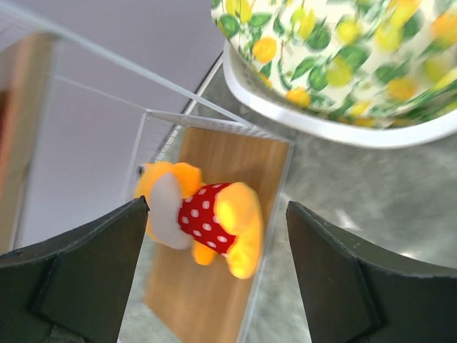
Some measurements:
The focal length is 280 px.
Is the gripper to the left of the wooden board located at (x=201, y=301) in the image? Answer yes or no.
no
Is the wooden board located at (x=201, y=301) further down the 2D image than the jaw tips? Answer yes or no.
Yes.
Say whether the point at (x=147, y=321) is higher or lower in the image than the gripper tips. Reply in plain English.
The point at (x=147, y=321) is lower in the image.
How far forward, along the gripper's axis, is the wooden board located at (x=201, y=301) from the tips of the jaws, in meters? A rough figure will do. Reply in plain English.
Along the tool axis, the wooden board located at (x=201, y=301) sits beyond the tool tip by 0.02m.
